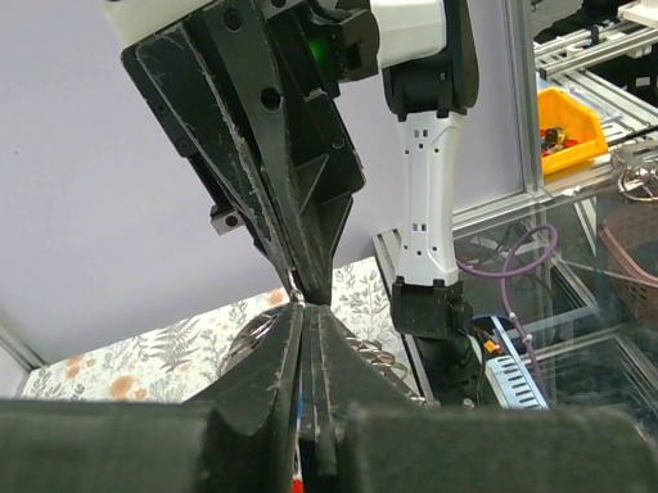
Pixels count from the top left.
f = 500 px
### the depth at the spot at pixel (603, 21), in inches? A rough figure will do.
About 54 in.

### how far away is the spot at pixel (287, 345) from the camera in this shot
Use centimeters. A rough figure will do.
Depth: 11 cm.

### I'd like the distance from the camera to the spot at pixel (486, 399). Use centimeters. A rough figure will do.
61 cm, roughly.

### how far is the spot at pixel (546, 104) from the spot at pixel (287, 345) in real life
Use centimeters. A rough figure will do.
Roughly 105 cm.

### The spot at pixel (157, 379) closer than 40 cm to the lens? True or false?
False.

